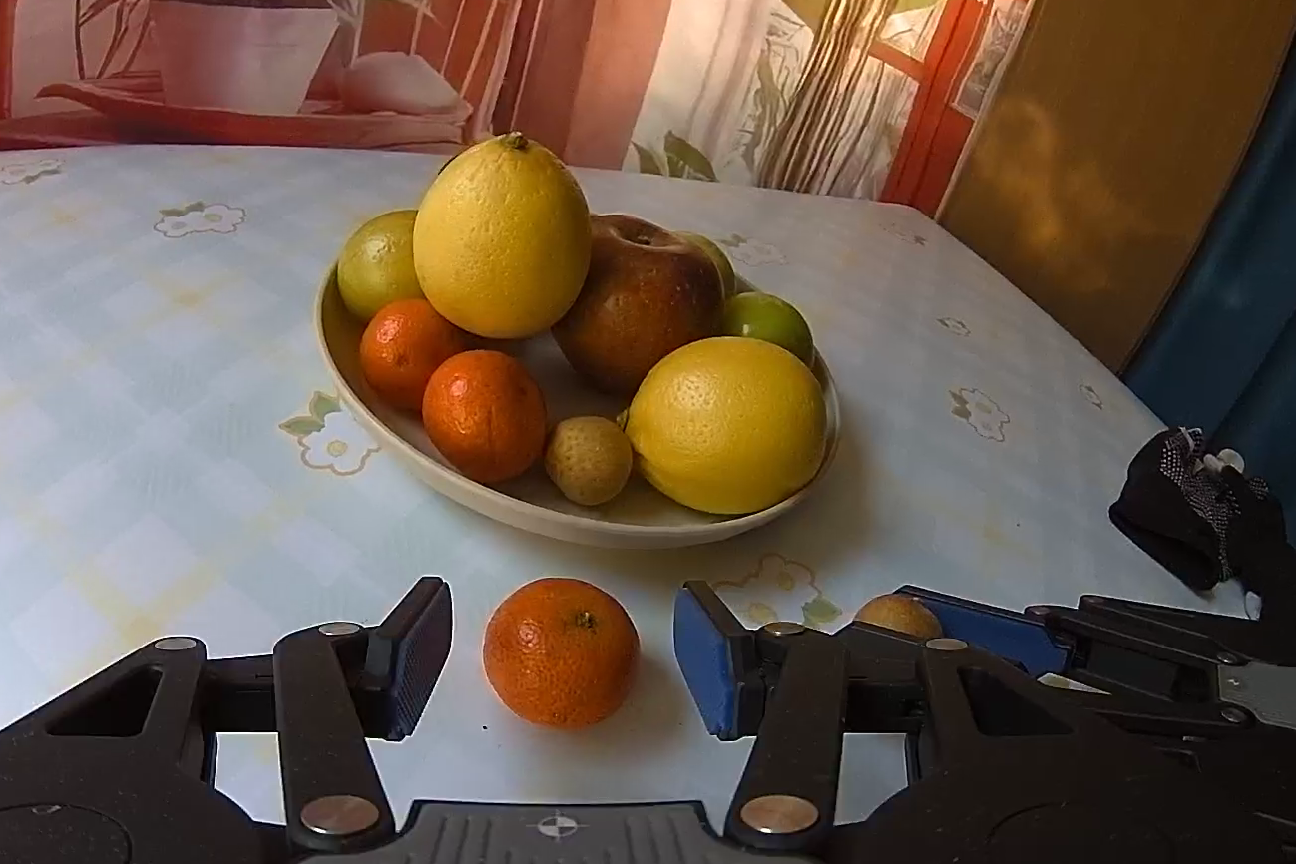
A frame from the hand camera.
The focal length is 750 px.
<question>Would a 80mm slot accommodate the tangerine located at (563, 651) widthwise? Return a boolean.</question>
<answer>true</answer>
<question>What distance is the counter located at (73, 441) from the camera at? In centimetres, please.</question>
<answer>The counter located at (73, 441) sits about 21cm away.</answer>
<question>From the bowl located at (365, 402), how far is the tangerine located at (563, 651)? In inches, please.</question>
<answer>Straight line: 4in.</answer>
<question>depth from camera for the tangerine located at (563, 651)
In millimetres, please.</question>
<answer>166mm or so.</answer>
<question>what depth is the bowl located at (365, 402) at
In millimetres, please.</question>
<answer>The camera is 227mm from the bowl located at (365, 402).</answer>
